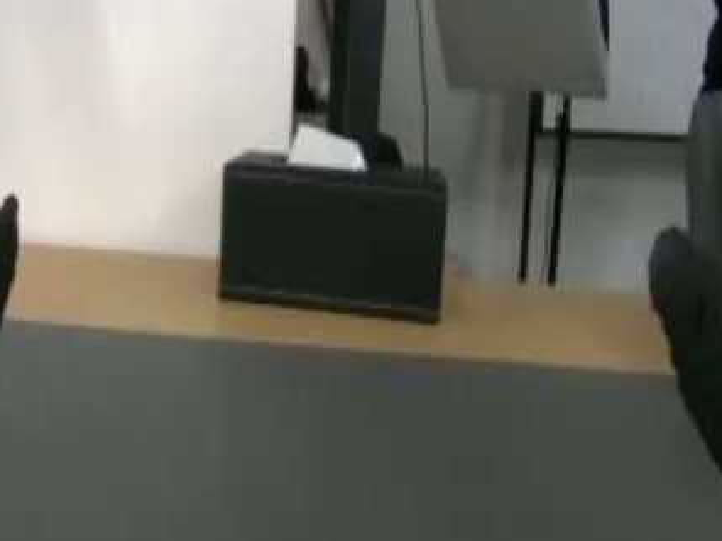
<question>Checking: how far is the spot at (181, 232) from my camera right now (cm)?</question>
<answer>89.7 cm</answer>
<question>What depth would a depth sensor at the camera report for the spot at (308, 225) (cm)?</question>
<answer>72.4 cm</answer>
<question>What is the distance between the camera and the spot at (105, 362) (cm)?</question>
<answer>55.5 cm</answer>
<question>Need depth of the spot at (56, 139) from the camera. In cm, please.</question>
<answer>87.7 cm</answer>
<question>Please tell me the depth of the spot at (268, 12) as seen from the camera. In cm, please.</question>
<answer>87.4 cm</answer>
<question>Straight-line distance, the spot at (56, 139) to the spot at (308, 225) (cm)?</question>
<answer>33.7 cm</answer>
